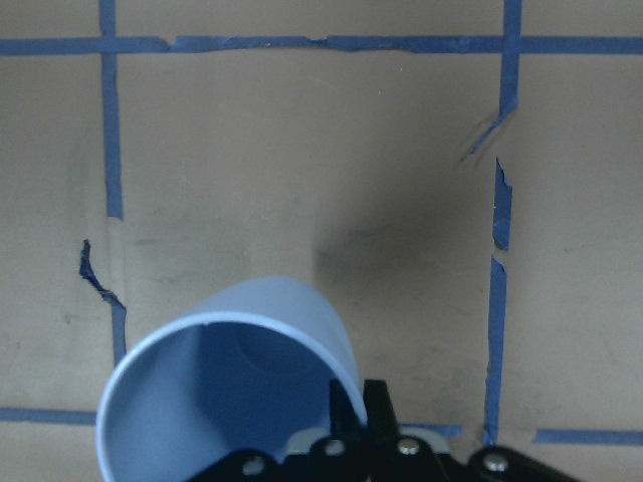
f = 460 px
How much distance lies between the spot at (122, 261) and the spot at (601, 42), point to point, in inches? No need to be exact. 12 inches
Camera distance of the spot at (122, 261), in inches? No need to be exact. 11 inches
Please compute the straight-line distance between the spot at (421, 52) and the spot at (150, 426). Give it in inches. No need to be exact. 9 inches
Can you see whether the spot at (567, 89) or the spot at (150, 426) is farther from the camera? The spot at (567, 89)
